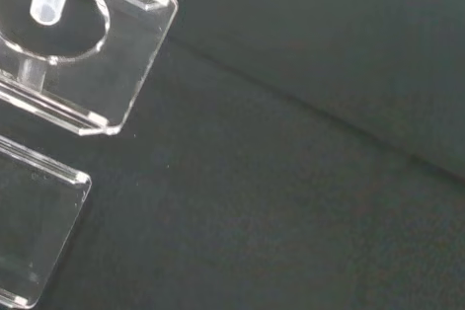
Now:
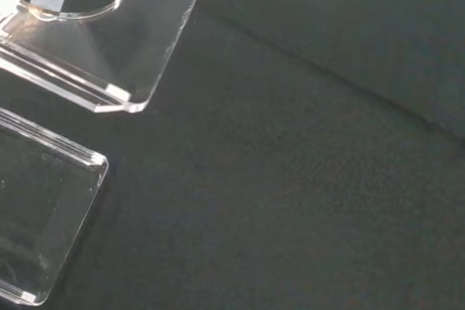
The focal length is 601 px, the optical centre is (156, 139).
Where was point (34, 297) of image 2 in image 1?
[25, 301]
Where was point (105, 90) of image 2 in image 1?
[87, 117]
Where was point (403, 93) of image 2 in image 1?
[358, 114]
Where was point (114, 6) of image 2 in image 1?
[95, 49]
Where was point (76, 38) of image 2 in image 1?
[64, 76]
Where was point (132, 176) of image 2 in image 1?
[113, 192]
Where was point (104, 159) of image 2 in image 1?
[87, 178]
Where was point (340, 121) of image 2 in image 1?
[300, 141]
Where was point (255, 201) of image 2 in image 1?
[224, 214]
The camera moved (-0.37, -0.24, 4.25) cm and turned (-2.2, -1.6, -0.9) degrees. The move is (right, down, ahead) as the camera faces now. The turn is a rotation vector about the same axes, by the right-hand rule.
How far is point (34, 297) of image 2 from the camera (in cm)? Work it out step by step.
Same point in image 1: (25, 301)
Lens distortion: small
With the camera's turn undone = (25, 301) rotated by (2.2, 1.6, 0.9) degrees = (41, 274)
Shift in y = 274 − 297 = -23 px
Pixels from centre = 274 − 139 = 135 px
Depth = (focal length × move down − pixels from centre × move ahead) ÷ shift = (601 × (-0.24) − 135 × 4.25) ÷ (-23) = (-144.24 − 573.75) ÷ (-23) = -717.99 ÷ (-23) = 31.2 cm
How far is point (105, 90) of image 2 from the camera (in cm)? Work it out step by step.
Same point in image 1: (87, 117)
Lens distortion: small
With the camera's turn undone = (87, 117) rotated by (2.2, 1.6, 0.9) degrees = (104, 93)
Shift in y = 93 − 90 = 3 px, too small to triangulate
Estimated depth ≈ 16.7 cm
